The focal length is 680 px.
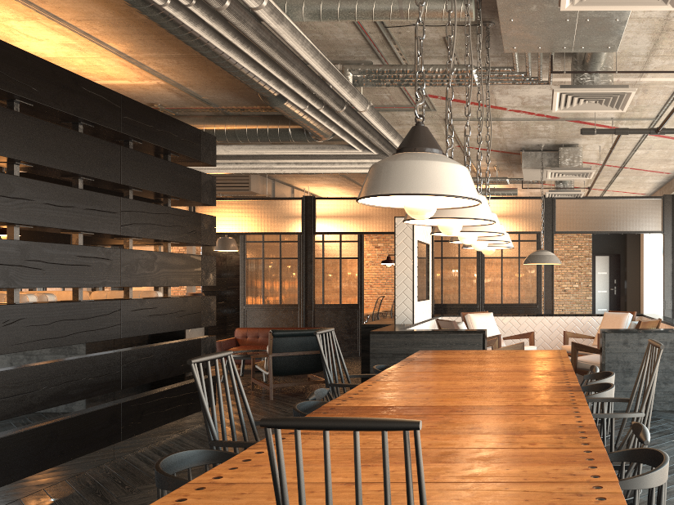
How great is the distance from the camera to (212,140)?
7.20 meters

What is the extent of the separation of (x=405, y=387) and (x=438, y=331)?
139 inches

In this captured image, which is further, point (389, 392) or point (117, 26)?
point (117, 26)

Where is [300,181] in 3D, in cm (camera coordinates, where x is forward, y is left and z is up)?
(1271, 57, 123)

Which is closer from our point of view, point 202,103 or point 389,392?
point 389,392

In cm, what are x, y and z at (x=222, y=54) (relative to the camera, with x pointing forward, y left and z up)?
(490, 70, 129)

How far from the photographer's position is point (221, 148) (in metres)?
7.92

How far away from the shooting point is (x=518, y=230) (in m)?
10.8

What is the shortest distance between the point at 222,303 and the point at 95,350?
42.5ft

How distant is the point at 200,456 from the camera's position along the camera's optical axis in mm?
2655

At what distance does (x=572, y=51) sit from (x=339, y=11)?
152 cm

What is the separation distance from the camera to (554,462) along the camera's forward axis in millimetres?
1882

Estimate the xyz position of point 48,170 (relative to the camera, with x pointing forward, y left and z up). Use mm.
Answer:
(5236, 1800, 527)

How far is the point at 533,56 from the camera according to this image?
17.1ft

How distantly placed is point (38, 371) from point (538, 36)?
3.76 meters

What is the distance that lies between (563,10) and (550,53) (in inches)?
47.4

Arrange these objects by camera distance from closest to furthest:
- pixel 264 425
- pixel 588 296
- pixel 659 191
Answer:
pixel 264 425
pixel 659 191
pixel 588 296

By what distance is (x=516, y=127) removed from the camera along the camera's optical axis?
25.1 ft

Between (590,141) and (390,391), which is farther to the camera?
(590,141)

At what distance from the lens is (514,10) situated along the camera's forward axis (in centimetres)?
379

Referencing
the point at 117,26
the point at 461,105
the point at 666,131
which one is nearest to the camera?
the point at 117,26

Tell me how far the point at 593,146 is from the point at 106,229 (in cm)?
571

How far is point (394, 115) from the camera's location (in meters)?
7.44
